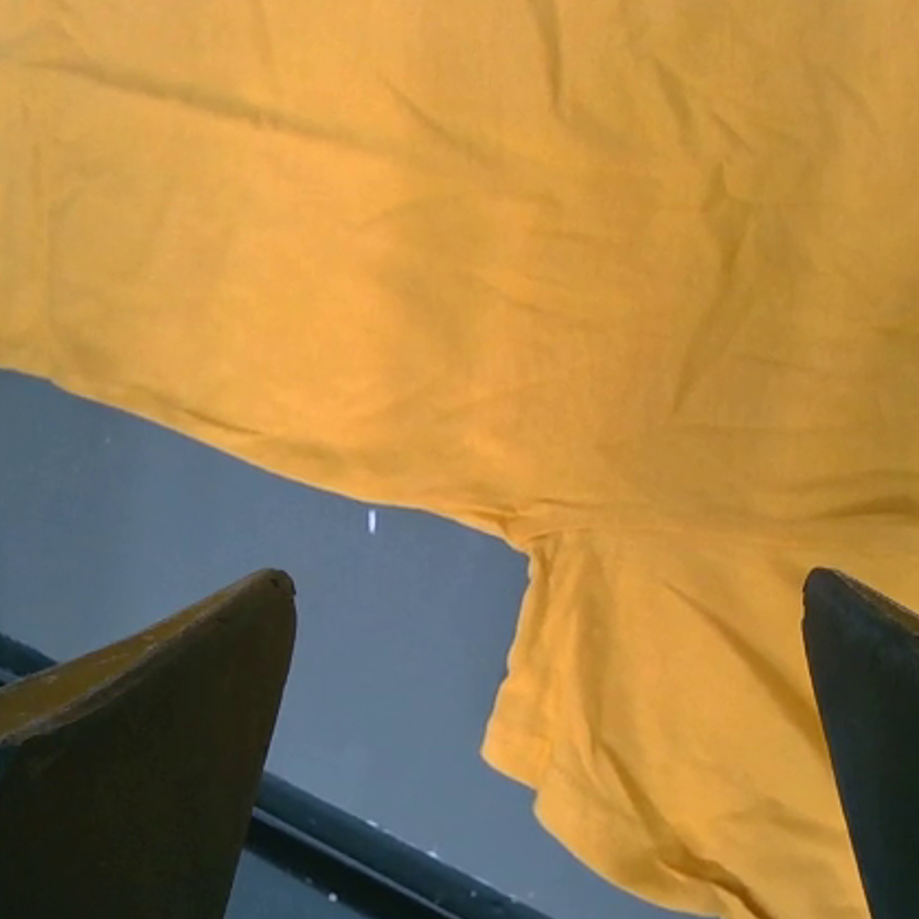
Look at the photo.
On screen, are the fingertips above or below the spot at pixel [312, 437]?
Below

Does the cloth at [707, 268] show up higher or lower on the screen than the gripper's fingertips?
Higher

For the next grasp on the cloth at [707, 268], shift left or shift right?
Right

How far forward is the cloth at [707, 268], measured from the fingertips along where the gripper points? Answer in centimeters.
10.6 cm

